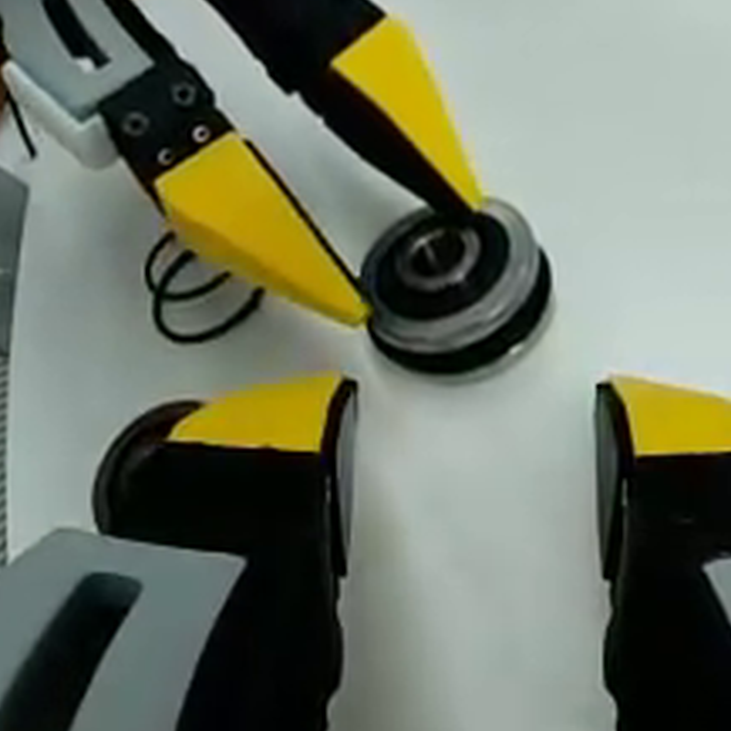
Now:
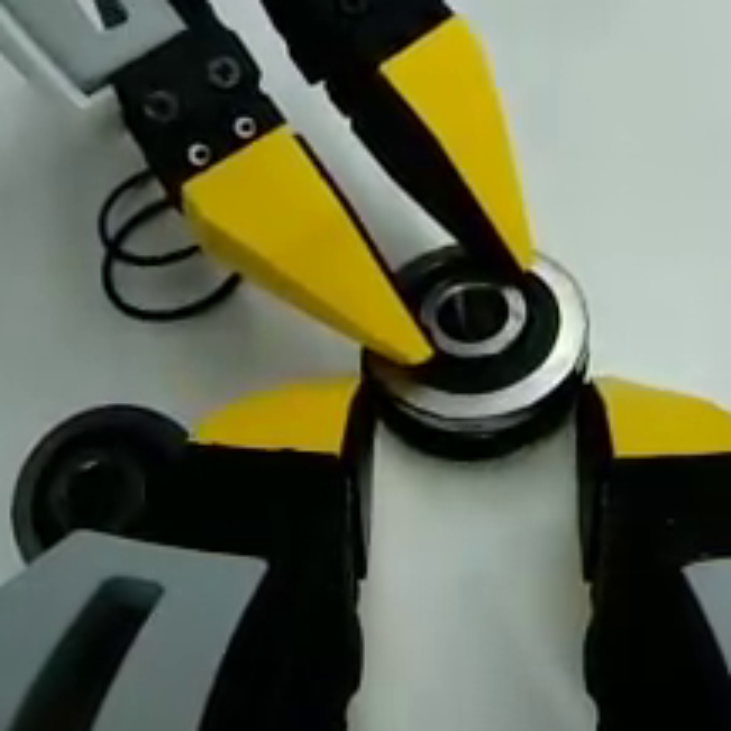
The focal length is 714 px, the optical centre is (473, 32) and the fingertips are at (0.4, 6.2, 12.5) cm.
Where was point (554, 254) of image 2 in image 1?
[506, 198]
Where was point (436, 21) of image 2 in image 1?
[372, 22]
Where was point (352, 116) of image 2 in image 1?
[323, 114]
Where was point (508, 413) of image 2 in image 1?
[472, 327]
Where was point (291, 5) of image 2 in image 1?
[261, 34]
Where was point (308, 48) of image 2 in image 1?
[281, 67]
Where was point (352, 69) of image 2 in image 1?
[314, 74]
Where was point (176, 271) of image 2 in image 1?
[212, 297]
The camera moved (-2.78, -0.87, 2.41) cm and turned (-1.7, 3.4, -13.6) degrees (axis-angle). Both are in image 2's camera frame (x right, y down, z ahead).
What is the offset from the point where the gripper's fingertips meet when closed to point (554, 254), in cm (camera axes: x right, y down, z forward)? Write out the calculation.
In image 1: (506, 198)
Lens distortion: small
Corrected for the turn = (506, 198) rotated by (1.7, -3.4, 13.6) degrees = (427, 174)
Disparity in x = 427 - 554 = -127 px
Pixels from centre = 427 - 473 = -46 px
Depth = (focal length * move right - pixels from centre * move ahead) / disparity = (714 * (-2.78) - (-46) * 2.41) / (-127) = (-1984.92 - (-110.86)) / (-127) = -1874.06 / (-127) = 14.8 cm
Right of the camera ~ 1.7 cm
Down from the camera ~ 4.8 cm
Offset = (right, down, depth) - fingertips = (1.7, 4.8, 14.8) - (0.4, 6.2, 12.5) = (1.3, -1.4, 2.3) cm
If I closed now, would that point be between the fingertips? no
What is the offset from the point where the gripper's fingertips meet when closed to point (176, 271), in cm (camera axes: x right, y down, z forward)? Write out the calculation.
In image 1: (212, 297)
Lens distortion: noticeable, but triangulation still works here
Corrected for the turn = (212, 297) rotated by (1.7, -3.4, 13.6) degrees = (112, 205)
Disparity in y = 205 - 271 = -66 px
Pixels from centre = 205 - 32 = 173 px
Depth = (focal length * move down - pixels from centre * move ahead) / disparity = (714 * (-0.87) - 173 * 2.41) / (-66) = (-621.18 - 416.93) / (-66) = -1038.11 / (-66) = 15.7 cm
Right of the camera ~ -7.3 cm
Down from the camera ~ 5.9 cm
Offset = (right, down, depth) - fingertips = (-7.3, 5.9, 15.7) - (0.4, 6.2, 12.5) = (-7.7, -0.3, 3.2) cm
If I closed now, would that point be between the fingertips? no
